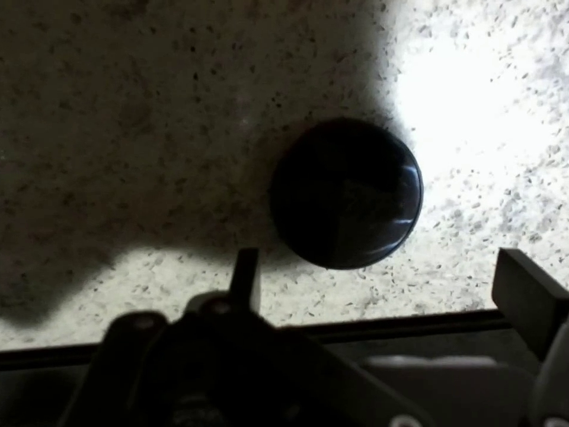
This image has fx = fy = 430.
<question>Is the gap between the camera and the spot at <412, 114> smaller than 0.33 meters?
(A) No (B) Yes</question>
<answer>(B)</answer>
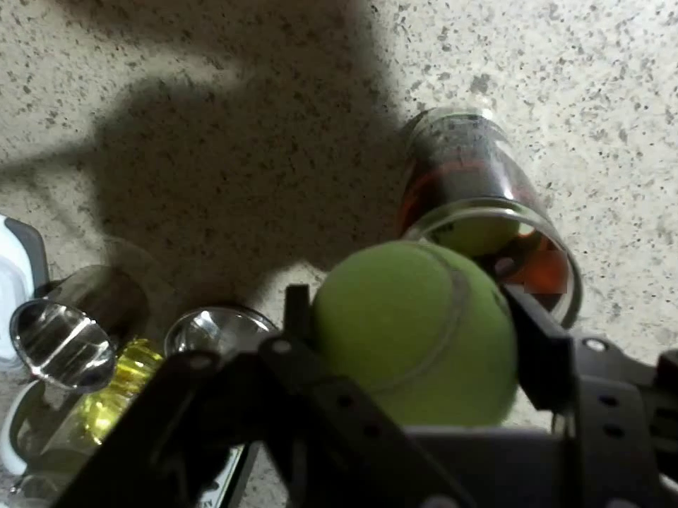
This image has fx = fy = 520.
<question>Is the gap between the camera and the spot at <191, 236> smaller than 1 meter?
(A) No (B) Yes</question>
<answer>(B)</answer>
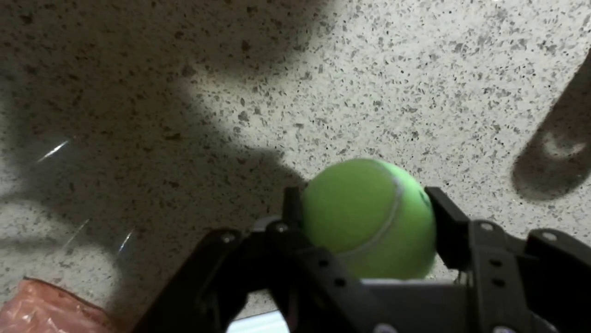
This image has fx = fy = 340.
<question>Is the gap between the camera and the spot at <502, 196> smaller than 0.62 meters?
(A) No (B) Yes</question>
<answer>(B)</answer>
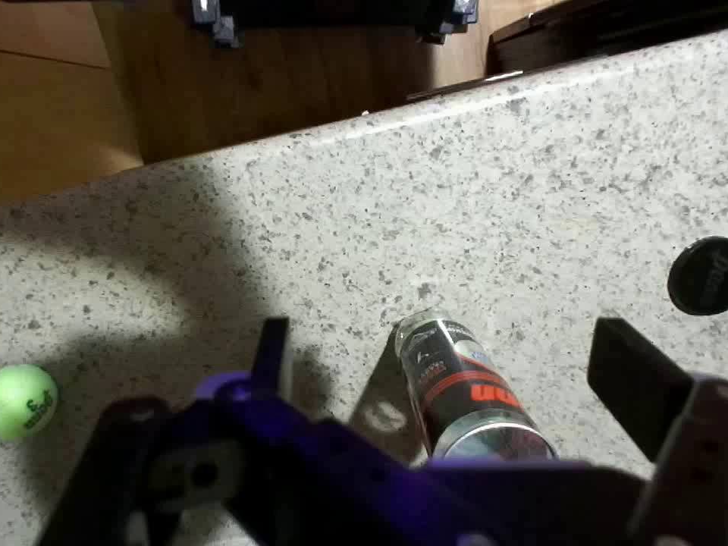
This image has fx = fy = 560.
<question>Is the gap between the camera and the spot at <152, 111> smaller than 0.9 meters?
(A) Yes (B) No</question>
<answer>(B)</answer>
